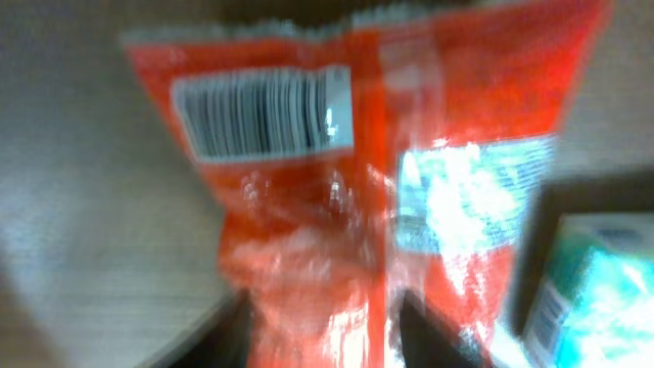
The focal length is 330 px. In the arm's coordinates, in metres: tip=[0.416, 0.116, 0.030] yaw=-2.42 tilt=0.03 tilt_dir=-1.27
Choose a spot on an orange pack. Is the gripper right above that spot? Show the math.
Orange pack: at (364, 134)
Going straight down, the gripper lands at: (323, 259)
Gap right in the image ≈ 0.012 m
Gap up in the image ≈ 0.044 m
Image right, in the arm's axes = (cos(yaw), sin(yaw)) = (cos(-2.42), sin(-2.42)) = (-0.751, -0.661)
Image up, in the arm's axes = (-sin(yaw), cos(yaw)) = (0.661, -0.751)
Move = gap right × image right + gap up × image up = 0.012 × (-0.751, -0.661) + 0.044 × (0.661, -0.751) = (0.020, -0.041) m
Target = tip + move = (0.416, 0.116) + (0.020, -0.041) = (0.436, 0.075) m
Length of the move = √(0.020² + (-0.041)²) = 0.046 m
Lined up (within 0.02 m)? 0.046 ≥ 0.02, so no
